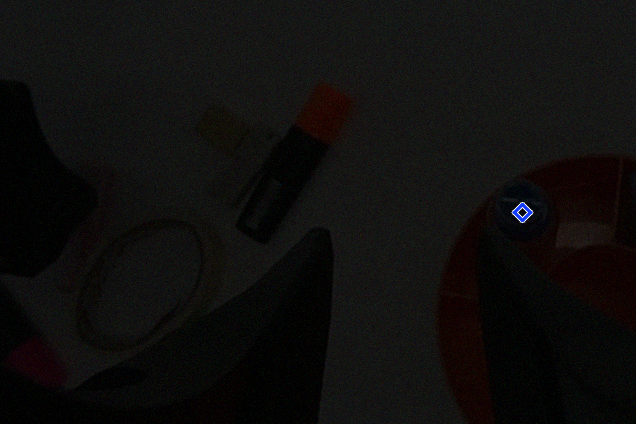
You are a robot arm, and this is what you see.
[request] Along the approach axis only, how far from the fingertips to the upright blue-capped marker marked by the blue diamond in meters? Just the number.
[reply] 0.07
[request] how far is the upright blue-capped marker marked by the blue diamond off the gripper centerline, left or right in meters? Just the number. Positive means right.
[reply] 0.04
